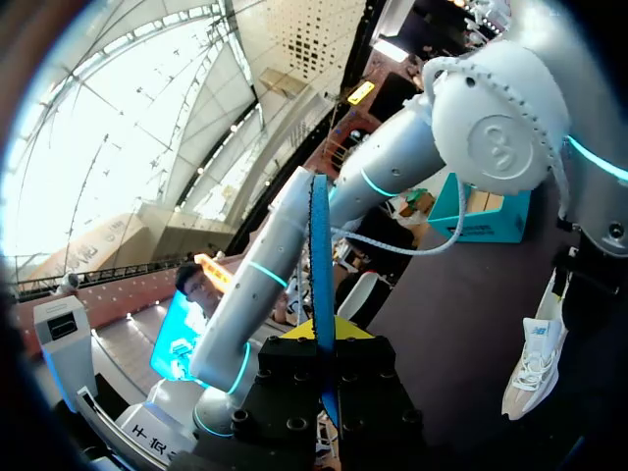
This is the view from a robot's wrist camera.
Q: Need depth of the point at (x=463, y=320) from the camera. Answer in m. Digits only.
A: 0.46
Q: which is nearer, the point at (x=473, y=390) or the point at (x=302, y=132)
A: point at (x=473, y=390)
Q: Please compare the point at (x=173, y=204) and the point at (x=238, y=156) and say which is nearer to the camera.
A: point at (x=173, y=204)
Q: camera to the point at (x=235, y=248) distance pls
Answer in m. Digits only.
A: 7.12
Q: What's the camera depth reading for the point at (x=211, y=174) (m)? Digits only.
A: 5.28
